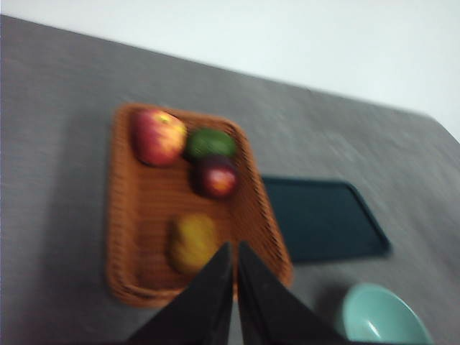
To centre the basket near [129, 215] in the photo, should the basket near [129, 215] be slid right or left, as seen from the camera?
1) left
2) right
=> 2
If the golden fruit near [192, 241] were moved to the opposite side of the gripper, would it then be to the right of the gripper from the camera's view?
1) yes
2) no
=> 1
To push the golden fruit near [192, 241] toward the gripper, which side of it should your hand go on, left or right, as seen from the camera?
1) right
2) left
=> 2
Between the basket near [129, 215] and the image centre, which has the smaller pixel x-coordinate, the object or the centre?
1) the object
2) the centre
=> 1
